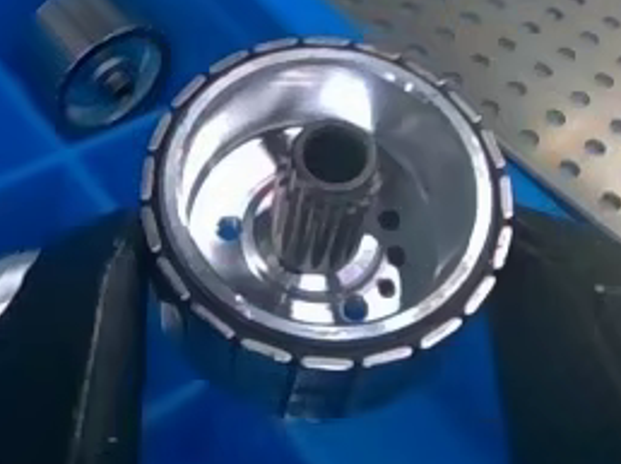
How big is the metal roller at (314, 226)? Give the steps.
Real size ≈ 4.0 cm
Endpoints: (235, 391), (396, 58)
Size in pixels = √((396 - 235)² + (391 - 58)²) = 370 px
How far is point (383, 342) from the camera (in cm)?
8.8
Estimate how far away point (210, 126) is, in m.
0.103
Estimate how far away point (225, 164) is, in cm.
10.4
